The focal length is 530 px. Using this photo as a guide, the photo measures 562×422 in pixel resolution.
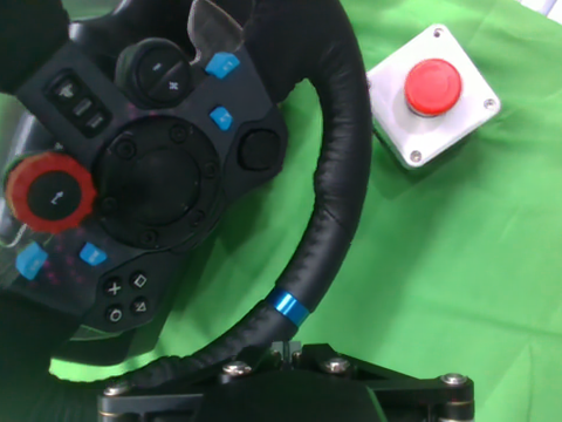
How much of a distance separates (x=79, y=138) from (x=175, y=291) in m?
0.190

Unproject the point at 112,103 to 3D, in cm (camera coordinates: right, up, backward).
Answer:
(-7.8, 5.0, -24.8)

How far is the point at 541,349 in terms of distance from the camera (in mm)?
403

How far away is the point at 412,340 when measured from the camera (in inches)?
16.38

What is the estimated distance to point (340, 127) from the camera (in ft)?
1.050

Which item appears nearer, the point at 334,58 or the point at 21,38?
the point at 21,38

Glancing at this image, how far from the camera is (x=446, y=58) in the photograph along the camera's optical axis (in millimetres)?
347

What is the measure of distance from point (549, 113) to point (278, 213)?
0.225m

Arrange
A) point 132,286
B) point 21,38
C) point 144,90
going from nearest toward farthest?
point 21,38
point 144,90
point 132,286

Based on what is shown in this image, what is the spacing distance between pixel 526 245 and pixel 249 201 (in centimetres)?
21.9

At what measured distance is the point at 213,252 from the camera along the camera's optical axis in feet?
1.427

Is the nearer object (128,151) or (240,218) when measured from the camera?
(128,151)

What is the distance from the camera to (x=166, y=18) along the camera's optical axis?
31.2 centimetres

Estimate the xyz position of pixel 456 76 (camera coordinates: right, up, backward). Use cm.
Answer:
(10.7, 8.2, -32.1)

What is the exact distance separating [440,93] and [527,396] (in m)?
0.247

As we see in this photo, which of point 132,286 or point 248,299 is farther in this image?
point 248,299

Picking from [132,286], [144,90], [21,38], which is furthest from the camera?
[132,286]

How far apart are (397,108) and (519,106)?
0.120m

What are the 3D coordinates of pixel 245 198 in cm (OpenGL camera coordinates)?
(-2.9, 1.0, -43.1)

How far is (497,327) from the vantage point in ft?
1.338

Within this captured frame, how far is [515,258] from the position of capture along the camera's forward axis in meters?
0.407

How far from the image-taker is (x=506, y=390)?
406 mm

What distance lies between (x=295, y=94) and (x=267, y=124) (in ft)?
0.438
